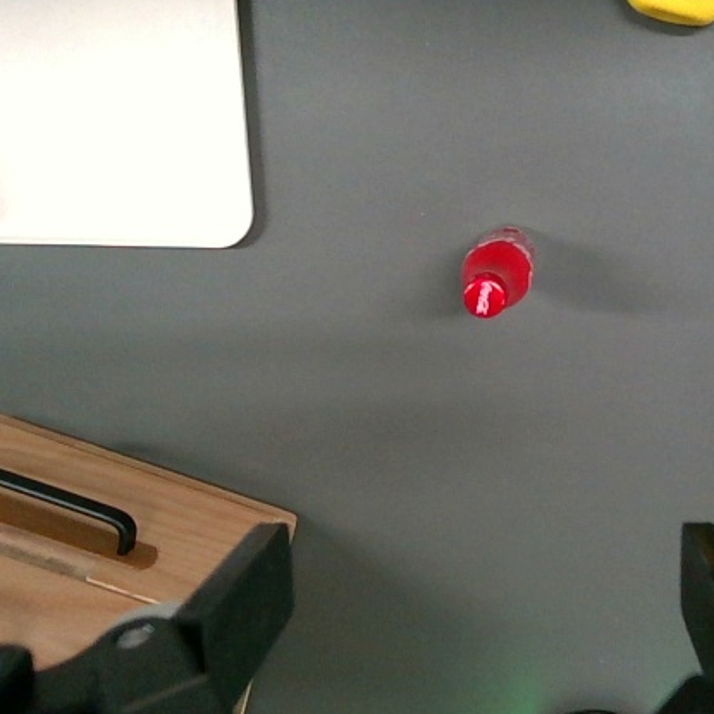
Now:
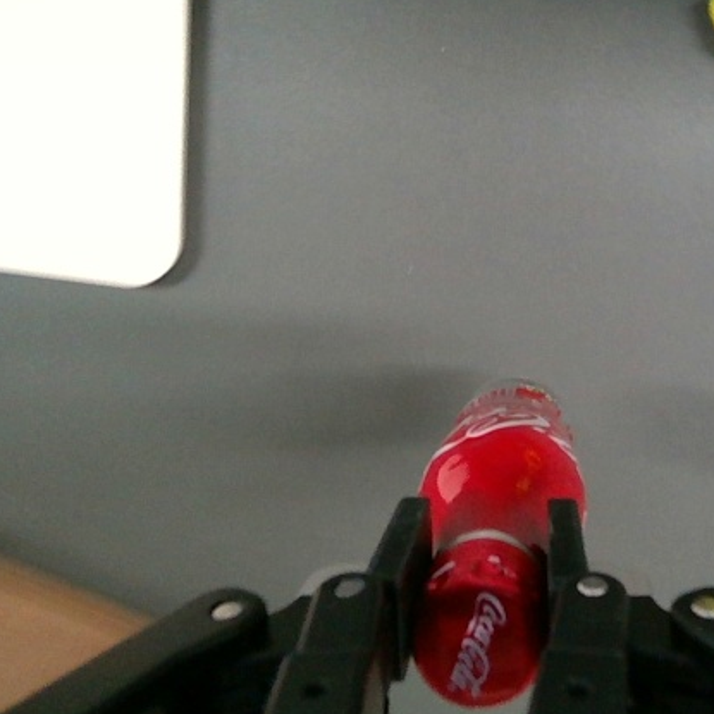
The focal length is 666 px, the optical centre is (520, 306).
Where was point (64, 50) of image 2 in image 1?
[154, 78]
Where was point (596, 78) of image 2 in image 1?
[544, 51]
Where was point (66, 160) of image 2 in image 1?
[163, 160]
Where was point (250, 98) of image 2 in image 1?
[290, 98]
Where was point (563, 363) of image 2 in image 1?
[545, 273]
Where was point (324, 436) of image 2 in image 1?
[372, 346]
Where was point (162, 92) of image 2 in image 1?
[226, 100]
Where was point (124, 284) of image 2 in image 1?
[215, 246]
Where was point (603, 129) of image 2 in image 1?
[554, 90]
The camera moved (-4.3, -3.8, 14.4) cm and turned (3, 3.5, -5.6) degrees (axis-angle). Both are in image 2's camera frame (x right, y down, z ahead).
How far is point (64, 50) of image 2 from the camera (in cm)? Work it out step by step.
Match in image 1: (154, 78)
Lens distortion: small
Without the rotation = (154, 78) rotated by (-3, -3.5, 5.6) degrees = (130, 72)
Parallax in x = 130 - 64 = 66 px
Pixels from centre = 130 - 520 = -390 px
Depth = (focal length · move right - pixels from centre · move ahead) / parallax = (666 · (-4.3) - (-390) · 14.4) / 66 = (-2863.8 - (-5616)) / 66 = 2752.2 / 66 = 41.7 cm
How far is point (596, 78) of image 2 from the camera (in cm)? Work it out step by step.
Match in image 1: (544, 51)
Lens distortion: small
Without the rotation = (544, 51) rotated by (-3, -3.5, 5.6) degrees = (526, 92)
Parallax in x = 526 - 596 = -70 px
Pixels from centre = 526 - 520 = 6 px
Depth = (focal length · move right - pixels from centre · move ahead) / parallax = (666 · (-4.3) - 6 · 14.4) / (-70) = (-2863.8 - 86.4) / (-70) = -2950.2 / (-70) = 42.1 cm
